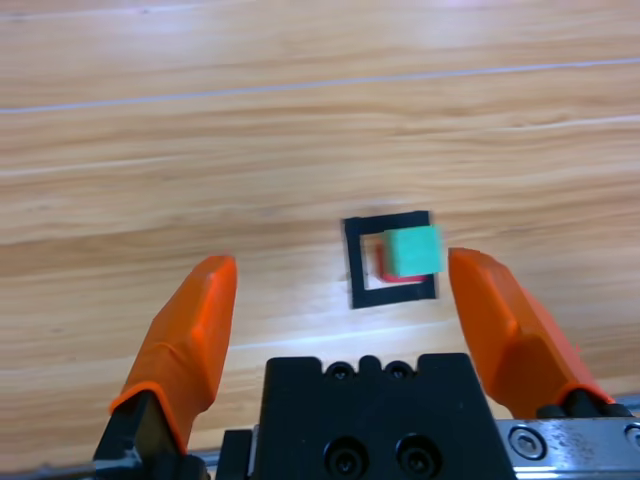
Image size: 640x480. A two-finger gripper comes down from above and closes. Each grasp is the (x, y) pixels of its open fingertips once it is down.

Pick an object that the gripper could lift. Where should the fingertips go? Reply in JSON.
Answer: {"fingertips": [[372, 258], [442, 240]]}

